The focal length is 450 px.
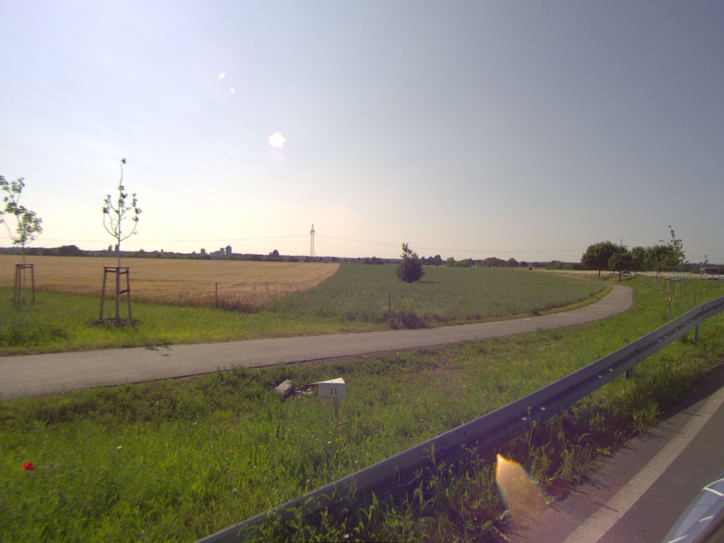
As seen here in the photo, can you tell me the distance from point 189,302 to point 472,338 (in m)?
13.1

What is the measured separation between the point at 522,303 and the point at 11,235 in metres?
27.4

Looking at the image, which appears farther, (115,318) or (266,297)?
(266,297)

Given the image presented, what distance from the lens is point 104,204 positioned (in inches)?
548

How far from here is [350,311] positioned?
17906 millimetres

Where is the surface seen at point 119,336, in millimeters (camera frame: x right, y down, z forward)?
(-5994, 1562, 11082)

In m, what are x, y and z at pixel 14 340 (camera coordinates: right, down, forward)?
(-7.47, 1.44, 9.61)

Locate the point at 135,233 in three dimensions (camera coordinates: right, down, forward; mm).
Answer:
(-7362, -1179, 14540)

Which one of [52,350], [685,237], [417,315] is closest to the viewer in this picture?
[52,350]

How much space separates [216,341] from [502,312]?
57.6 feet

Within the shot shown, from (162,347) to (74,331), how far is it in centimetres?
272

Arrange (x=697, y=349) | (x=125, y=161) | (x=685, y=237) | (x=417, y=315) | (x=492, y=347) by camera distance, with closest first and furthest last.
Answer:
(x=697, y=349), (x=492, y=347), (x=125, y=161), (x=417, y=315), (x=685, y=237)

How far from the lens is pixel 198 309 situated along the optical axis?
18361mm

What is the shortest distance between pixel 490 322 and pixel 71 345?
16.2 m

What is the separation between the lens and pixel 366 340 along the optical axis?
41.0 feet

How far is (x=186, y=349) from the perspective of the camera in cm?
991

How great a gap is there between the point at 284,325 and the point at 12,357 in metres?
7.21

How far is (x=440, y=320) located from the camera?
19.5m

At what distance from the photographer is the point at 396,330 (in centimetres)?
1535

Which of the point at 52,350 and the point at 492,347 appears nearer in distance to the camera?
the point at 52,350

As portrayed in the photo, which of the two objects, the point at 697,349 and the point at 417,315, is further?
the point at 417,315

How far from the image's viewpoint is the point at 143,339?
10480mm

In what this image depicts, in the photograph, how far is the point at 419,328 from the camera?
53.6ft
